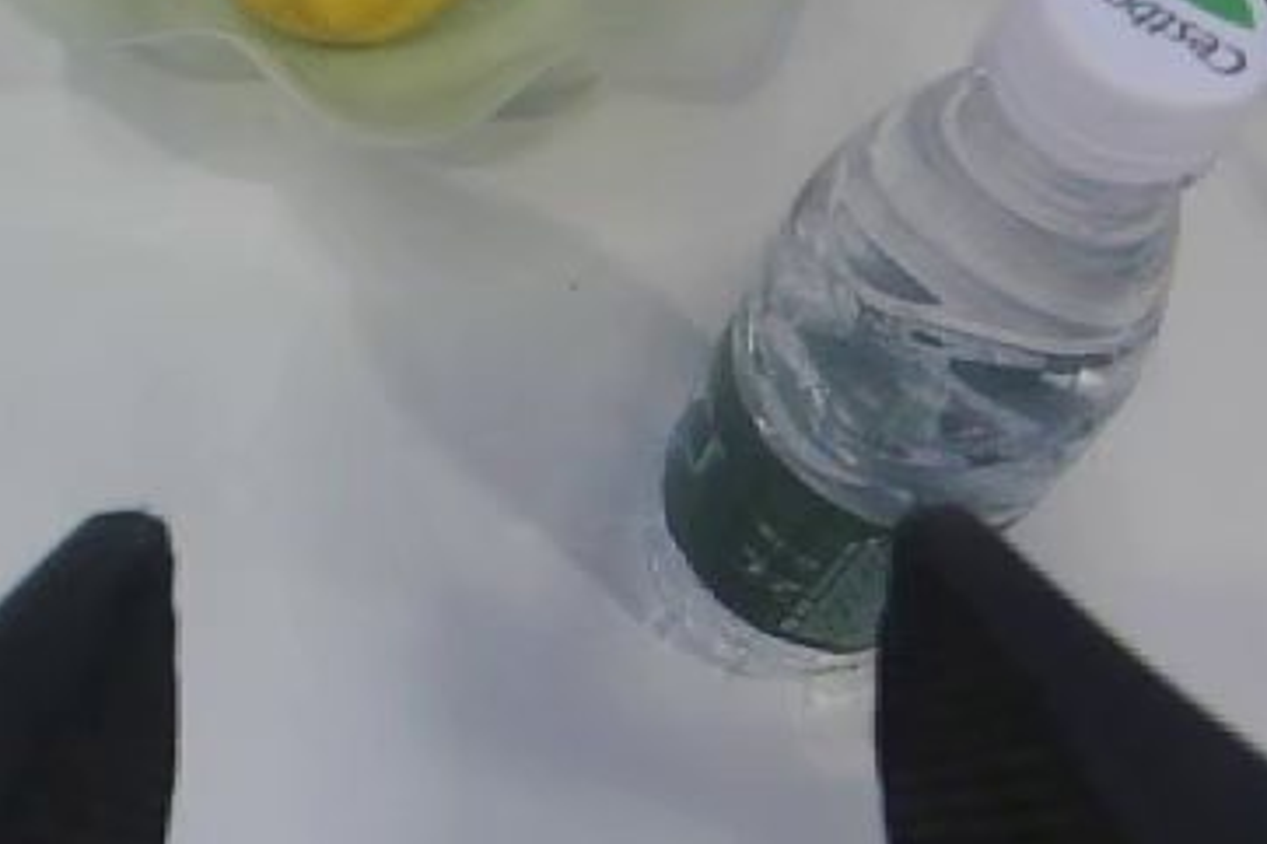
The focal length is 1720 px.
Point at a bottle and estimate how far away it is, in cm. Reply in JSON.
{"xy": [943, 330], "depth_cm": 24.5}
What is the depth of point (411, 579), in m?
0.342
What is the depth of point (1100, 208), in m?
0.224
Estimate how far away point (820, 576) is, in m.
0.290
